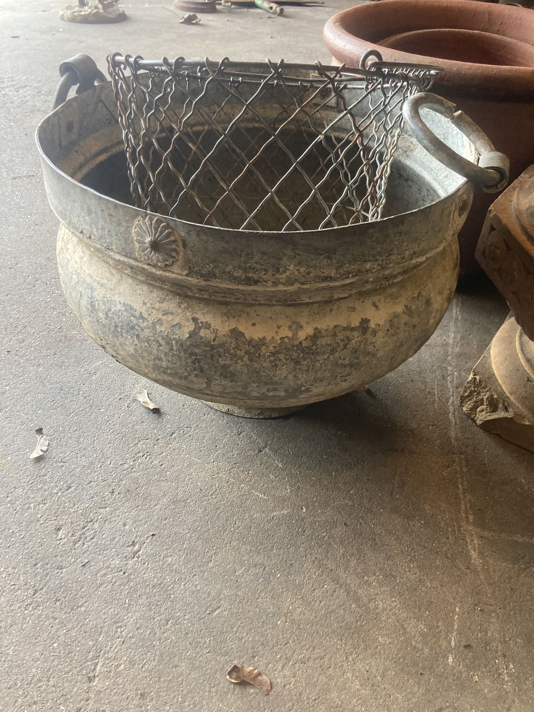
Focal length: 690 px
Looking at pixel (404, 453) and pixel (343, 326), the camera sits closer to pixel (343, 326).
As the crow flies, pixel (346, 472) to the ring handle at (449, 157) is 468 millimetres.
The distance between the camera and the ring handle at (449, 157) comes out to 675 millimetres.
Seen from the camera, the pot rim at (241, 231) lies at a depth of 651 millimetres.
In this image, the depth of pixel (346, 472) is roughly 971 millimetres.
